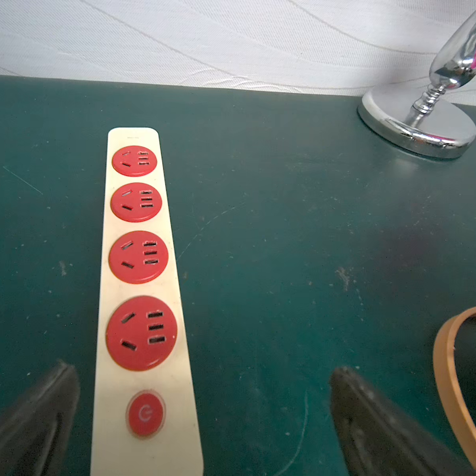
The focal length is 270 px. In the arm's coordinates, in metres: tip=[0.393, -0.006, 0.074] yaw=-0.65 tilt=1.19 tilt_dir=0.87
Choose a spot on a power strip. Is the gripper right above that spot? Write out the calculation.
Power strip: pixel (145, 433)
Where the gripper would land: (197, 400)
Error right in the picture ≈ -0.021 m
Error up in the picture ≈ -0.012 m
Picture right, in the arm's axes = (cos(yaw), sin(yaw)) = (cos(-0.65), sin(-0.65)) = (0.796, -0.605)
Picture up, in the arm's axes = (-sin(yaw), cos(yaw)) = (0.605, 0.796)
Move = error right × picture right + error up × picture up = -0.021 × (0.796, -0.605) + (-0.012) × (0.605, 0.796) = (-0.024, 0.003) m
New position = tip + move = (0.393, -0.006) + (-0.024, 0.003) = (0.369, -0.003) m
Distance to move = √((-0.024)² + 0.003²) = 0.024 m
Lined up (within 0.02 m)? 0.024 ≥ 0.02, so no
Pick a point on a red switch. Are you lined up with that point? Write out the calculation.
Red switch: pixel (145, 410)
Where the gripper would land: (197, 400)
Error right in the picture ≈ -0.022 m
Error up in the picture ≈ -0.004 m
Picture right, in the arm's axes = (cos(yaw), sin(yaw)) = (cos(-0.65), sin(-0.65)) = (0.796, -0.605)
Picture up, in the arm's axes = (-sin(yaw), cos(yaw)) = (0.605, 0.796)
Move = error right × picture right + error up × picture up = -0.022 × (0.796, -0.605) + (-0.004) × (0.605, 0.796) = (-0.020, 0.010) m
New position = tip + move = (0.393, -0.006) + (-0.020, 0.010) = (0.373, 0.004) m
Distance to move = √((-0.020)² + 0.010²) = 0.022 m
Lined up (within 0.02 m)? 0.022 ≥ 0.02, so no
